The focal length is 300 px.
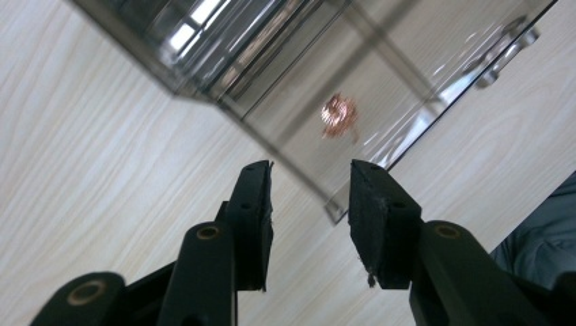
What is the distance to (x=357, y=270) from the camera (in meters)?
0.236

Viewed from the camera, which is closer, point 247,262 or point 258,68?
point 247,262

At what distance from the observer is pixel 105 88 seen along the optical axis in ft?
0.722

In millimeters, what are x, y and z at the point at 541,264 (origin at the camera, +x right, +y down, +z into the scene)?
(233, 93, 267)

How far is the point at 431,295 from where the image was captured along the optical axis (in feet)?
0.224

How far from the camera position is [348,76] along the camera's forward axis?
0.712 feet

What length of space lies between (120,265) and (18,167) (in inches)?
4.31

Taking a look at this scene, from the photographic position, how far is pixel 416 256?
0.243 feet

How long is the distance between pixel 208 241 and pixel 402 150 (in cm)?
19.1

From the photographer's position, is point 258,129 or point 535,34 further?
point 258,129

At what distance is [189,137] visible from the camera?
0.224 metres

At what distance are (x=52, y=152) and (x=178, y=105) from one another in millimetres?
107

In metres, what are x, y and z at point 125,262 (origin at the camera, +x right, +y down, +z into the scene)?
(-0.131, 0.082, 0.237)

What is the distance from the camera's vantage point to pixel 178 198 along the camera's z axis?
0.755 feet

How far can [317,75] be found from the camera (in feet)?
0.712

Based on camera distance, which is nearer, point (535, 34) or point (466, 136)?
point (535, 34)

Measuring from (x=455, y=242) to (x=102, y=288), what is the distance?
0.074 metres

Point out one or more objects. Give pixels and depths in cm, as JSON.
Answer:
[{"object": "small coppery-orange coil", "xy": [337, 113], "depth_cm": 22.0}]
